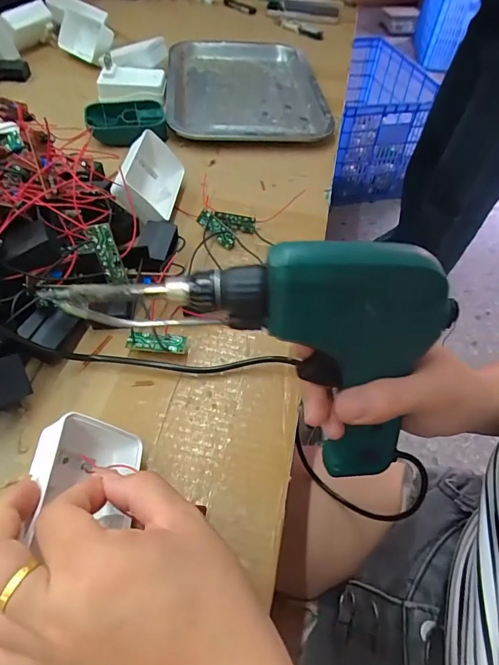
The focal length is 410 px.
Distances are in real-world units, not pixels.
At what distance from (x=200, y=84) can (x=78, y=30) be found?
0.243 metres

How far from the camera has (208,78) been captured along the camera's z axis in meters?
0.624

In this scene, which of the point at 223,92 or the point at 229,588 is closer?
the point at 229,588

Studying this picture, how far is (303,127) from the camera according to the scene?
565mm

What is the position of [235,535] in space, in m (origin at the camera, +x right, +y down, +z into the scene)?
(-0.008, 0.118, 0.241)

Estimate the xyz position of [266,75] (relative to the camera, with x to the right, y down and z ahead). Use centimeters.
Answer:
(2.7, -40.3, 65.0)

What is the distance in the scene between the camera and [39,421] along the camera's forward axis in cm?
27.8

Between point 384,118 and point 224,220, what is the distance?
5.101ft

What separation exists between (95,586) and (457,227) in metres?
1.260

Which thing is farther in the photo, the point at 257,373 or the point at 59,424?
the point at 257,373

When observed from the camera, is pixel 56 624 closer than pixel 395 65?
Yes

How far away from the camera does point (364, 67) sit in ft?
7.422

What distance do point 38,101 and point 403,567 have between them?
73.0 cm

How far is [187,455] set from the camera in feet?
0.883

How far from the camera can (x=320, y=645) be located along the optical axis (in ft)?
1.206

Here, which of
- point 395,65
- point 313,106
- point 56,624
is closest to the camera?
point 56,624

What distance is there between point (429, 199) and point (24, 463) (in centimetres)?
129.8

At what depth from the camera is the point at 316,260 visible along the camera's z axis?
0.587 feet

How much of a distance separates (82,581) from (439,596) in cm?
28.5

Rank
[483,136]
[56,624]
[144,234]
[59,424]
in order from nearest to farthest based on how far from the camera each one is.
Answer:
1. [56,624]
2. [59,424]
3. [144,234]
4. [483,136]

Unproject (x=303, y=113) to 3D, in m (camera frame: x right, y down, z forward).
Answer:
(0.077, -0.312, 0.589)

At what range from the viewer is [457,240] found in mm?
1154

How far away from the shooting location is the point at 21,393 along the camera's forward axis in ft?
0.864
